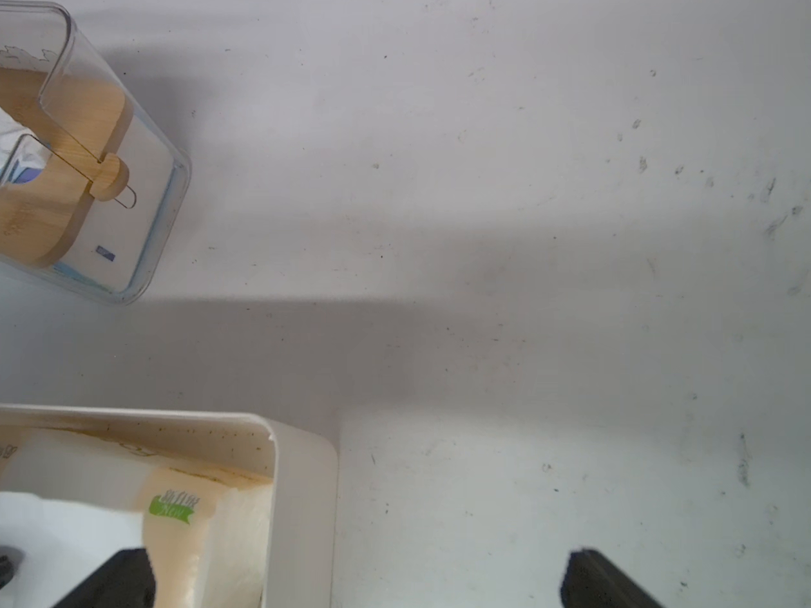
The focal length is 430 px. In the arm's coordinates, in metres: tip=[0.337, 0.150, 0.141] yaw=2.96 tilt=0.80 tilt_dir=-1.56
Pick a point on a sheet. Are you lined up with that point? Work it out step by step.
Sheet: at (68, 524)
Spot straight below the gripper: (406, 517)
Gap right in the picture ≈ -0.113 m
Gap up in the picture ≈ 0.002 m
Picture right, in the arm's axes = (cos(yaw), sin(yaw)) = (cos(2.96), sin(2.96)) = (-0.984, 0.181)
Picture up, in the arm's axes = (-sin(yaw), cos(yaw)) = (-0.181, -0.984)
Move = gap right · picture right + gap up · picture up = -0.113 · (-0.984, 0.181) + 0.002 · (-0.181, -0.984) = (0.111, -0.022) m
Goal = tip + move = (0.337, 0.150) + (0.111, -0.022) = (0.448, 0.128) m
Distance to move = √(0.111² + (-0.022)²) = 0.113 m
Lined up (within 0.02 m)? 0.113 ≥ 0.02, so no
